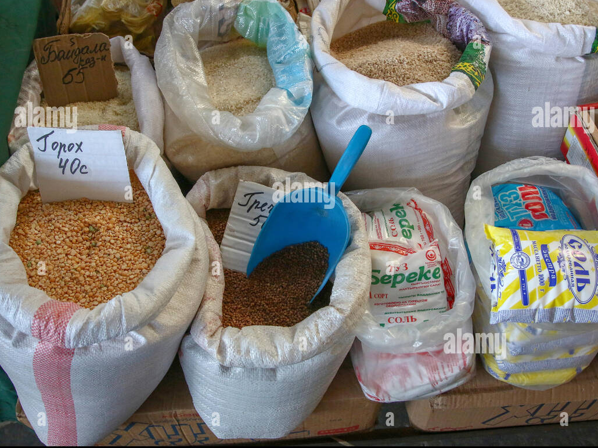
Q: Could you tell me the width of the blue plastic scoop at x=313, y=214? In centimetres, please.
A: 13.0cm.
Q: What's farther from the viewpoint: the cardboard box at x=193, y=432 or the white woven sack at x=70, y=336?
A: The cardboard box.
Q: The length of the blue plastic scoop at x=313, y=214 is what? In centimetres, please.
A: 30.9cm.
